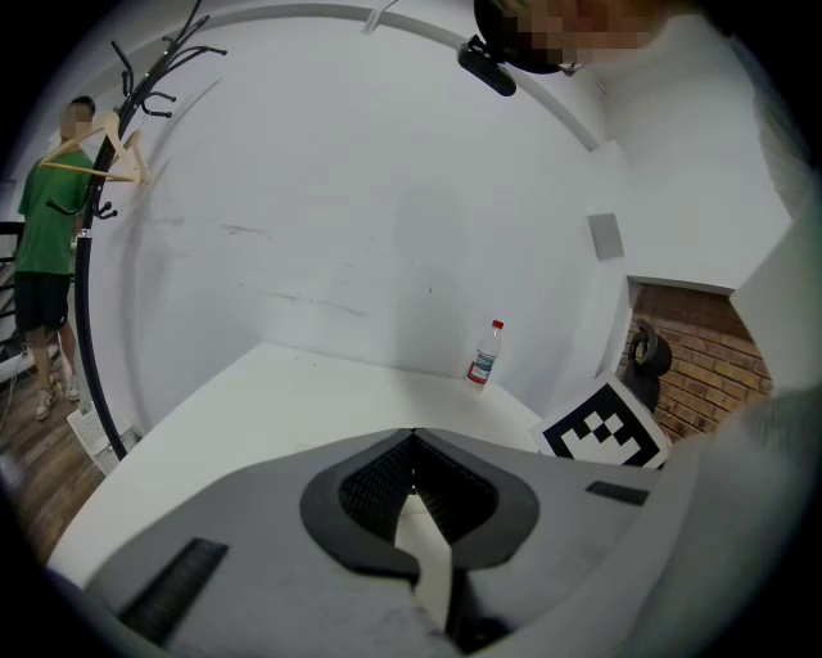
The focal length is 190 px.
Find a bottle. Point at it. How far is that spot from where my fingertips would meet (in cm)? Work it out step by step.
Where the fingertips would meet: pixel (425, 417), depth ≈ 11.0 cm
Bottle: pixel (489, 346), depth ≈ 55.3 cm
Ahead = object depth - fingertip depth = 55.3 - 11.0 = 44.3 cm
Right of the fingertips ≈ 22.4 cm
Down from the fingertips ≈ 0.1 cm
Total distance = √(ahead² + right² + down²) = √(44.3² + 22.4² + 0.1²) = 49.6 cm
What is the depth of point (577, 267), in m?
0.735
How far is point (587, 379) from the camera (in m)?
0.942
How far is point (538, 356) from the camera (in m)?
0.764
